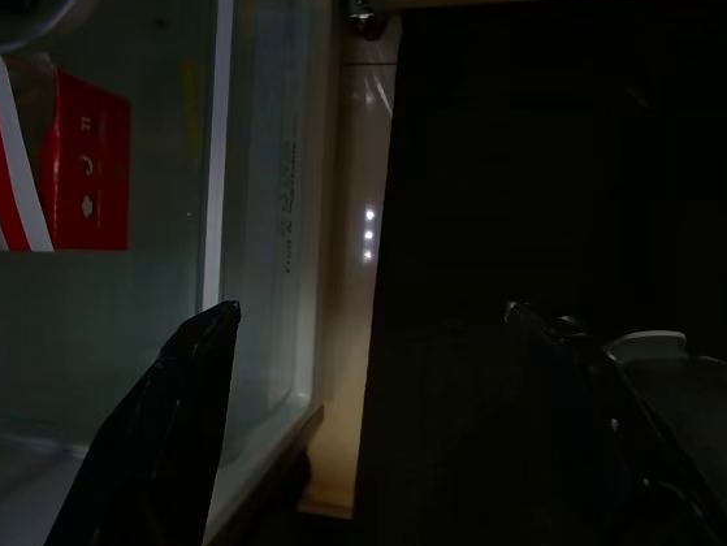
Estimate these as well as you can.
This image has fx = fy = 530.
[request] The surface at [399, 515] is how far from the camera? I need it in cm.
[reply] The depth is 61.6 centimeters.
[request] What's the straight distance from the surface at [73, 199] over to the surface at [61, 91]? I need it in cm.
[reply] Somewhere around 5.9 centimeters.
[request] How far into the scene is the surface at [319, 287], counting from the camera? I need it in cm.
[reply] The depth is 55.8 centimeters.
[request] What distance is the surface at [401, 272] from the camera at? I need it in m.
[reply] Roughly 0.606 meters from the viewpoint.
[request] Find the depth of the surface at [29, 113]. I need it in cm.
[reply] Maybe 26.4 centimeters.
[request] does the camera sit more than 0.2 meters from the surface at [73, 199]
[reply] Yes.
